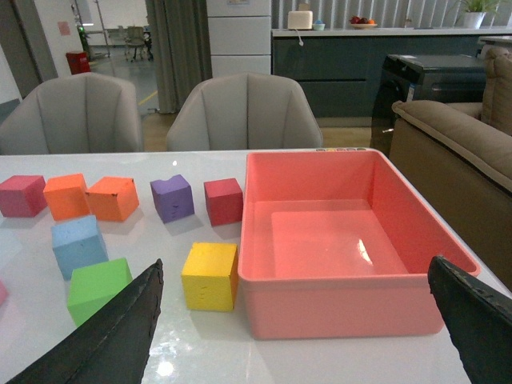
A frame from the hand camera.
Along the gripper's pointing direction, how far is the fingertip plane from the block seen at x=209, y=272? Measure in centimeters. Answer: 20.8
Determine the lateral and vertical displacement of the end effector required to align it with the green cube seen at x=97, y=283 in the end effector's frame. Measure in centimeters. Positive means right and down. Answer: (-19.3, 20.1)
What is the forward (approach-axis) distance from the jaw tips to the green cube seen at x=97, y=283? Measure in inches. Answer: 7.4
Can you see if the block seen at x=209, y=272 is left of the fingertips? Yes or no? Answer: Yes
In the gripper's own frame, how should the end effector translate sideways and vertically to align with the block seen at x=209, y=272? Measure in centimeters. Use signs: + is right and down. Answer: (-6.5, 20.1)
